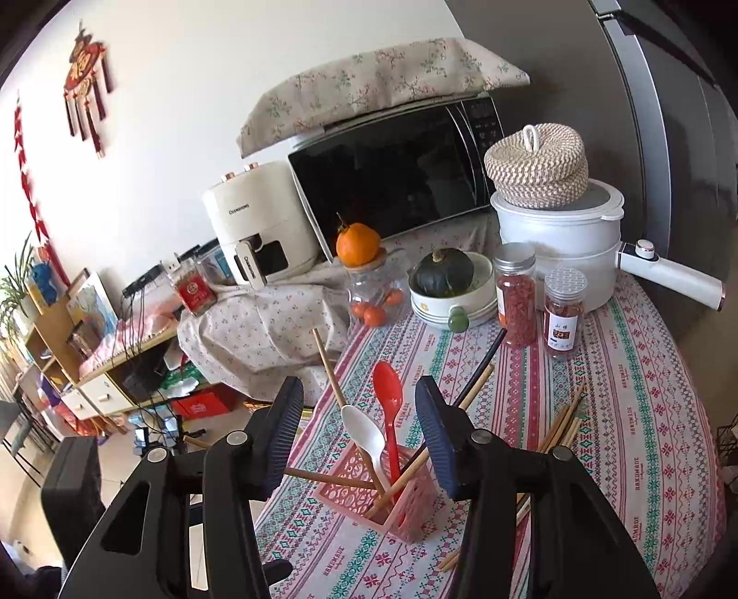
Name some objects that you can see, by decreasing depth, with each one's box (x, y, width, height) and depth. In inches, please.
- white air fryer: [203, 161, 117, 129], 24.0 in
- orange fruit: [363, 305, 24, 23], 21.2 in
- black microwave oven: [288, 94, 215, 166], 20.0 in
- green pumpkin: [413, 248, 61, 50], 17.1 in
- white bowl: [409, 252, 87, 71], 15.8 in
- glass spice jar: [493, 242, 43, 106], 12.0 in
- glass spice jar: [544, 268, 44, 91], 10.6 in
- woven basket: [484, 123, 105, 86], 10.1 in
- white spoon: [341, 405, 50, 87], 8.9 in
- red spoon: [373, 361, 30, 122], 8.6 in
- wooden chopstick: [437, 383, 147, 189], 7.9 in
- wooden chopstick: [365, 363, 129, 155], 7.6 in
- pink plastic basket: [315, 443, 121, 100], 7.5 in

